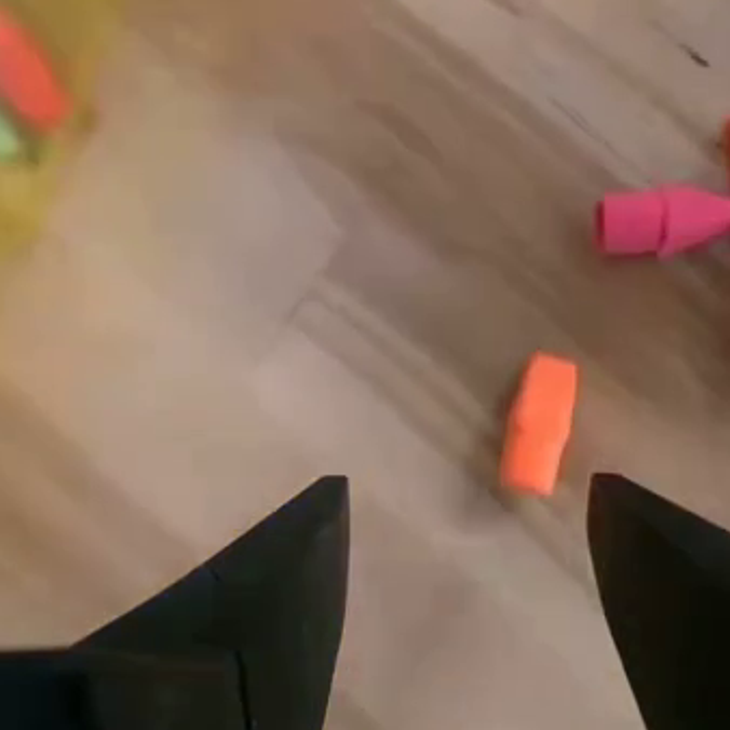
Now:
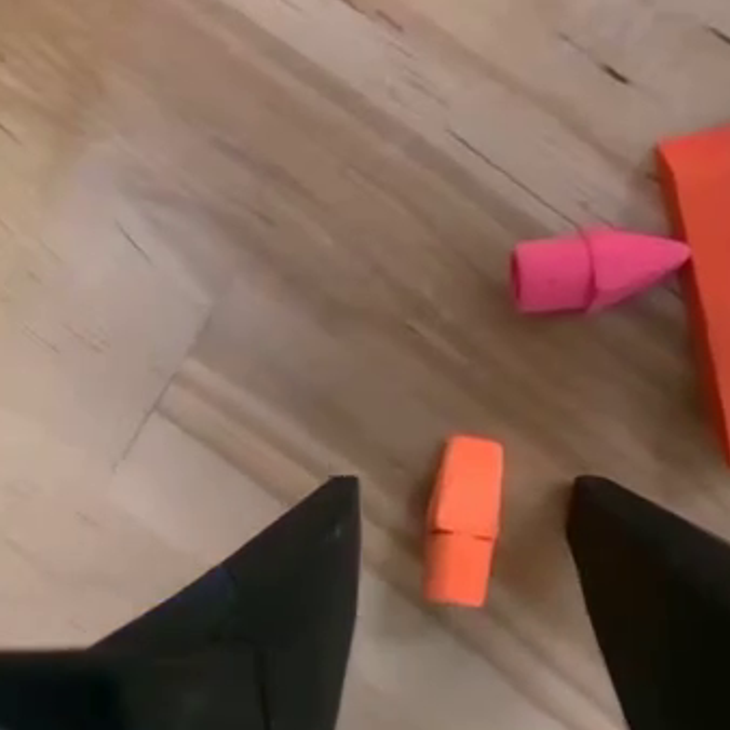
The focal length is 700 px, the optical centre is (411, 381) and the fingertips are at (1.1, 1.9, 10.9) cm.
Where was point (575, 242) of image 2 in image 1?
[652, 197]
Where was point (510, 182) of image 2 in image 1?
[601, 144]
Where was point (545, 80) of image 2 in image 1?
[638, 61]
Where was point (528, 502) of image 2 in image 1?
[594, 414]
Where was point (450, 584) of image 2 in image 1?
[522, 475]
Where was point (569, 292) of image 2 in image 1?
[643, 239]
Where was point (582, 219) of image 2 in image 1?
[659, 177]
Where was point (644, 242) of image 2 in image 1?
[711, 200]
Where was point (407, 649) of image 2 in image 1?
[481, 536]
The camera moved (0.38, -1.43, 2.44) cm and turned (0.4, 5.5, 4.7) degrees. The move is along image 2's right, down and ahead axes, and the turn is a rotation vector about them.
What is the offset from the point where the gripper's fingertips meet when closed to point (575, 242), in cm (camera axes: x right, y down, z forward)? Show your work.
In image 1: (652, 197)
Lens distortion: small
Corrected for the turn = (652, 197) rotated by (-0.4, -5.5, -4.7) degrees = (564, 191)
Shift in y = 191 - 242 = -51 px
Pixels from centre = 191 - 381 = -190 px
Depth = (focal length · move down - pixels from centre · move ahead) / shift = (700 · (-1.43) - (-190) · 2.44) / (-51) = (-1001 - (-463.6)) / (-51) = -537.4 / (-51) = 10.5 cm
Right of the camera = (x - centre x) · depth / focal length = (575 - 411) · 10.5 / 700 = 2.5 cm
Down from the camera = (y - centre y) · depth / focal length = (242 - 381) · 10.5 / 700 = -2.1 cm
From the fingertips = (right, down, depth) - fingertips = (2.5, -2.1, 10.5) - (1.1, 1.9, 10.9) = (1.4, -4.0, -0.4) cm
Between the fingers? no
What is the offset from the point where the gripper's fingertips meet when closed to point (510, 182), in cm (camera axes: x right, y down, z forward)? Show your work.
In image 1: (601, 144)
Lens distortion: small
Corrected for the turn = (601, 144) rotated by (-0.4, -5.5, -4.7) degrees = (511, 142)
Shift in y = 142 - 182 = -40 px
Pixels from centre = 142 - 381 = -239 px
Depth = (focal length · move down - pixels from centre · move ahead) / shift = (700 · (-1.43) - (-239) · 2.44) / (-40) = (-1001 - (-583.16)) / (-40) = -417.84 / (-40) = 10.4 cm
Right of the camera = (x - centre x) · depth / focal length = (510 - 411) · 10.4 / 700 = 1.5 cm
Down from the camera = (y - centre y) · depth / focal length = (182 - 381) · 10.4 / 700 = -3.0 cm
From the fingertips = (right, down, depth) - fingertips = (1.5, -3.0, 10.4) - (1.1, 1.9, 10.9) = (0.4, -4.9, -0.5) cm
Between the fingers? no
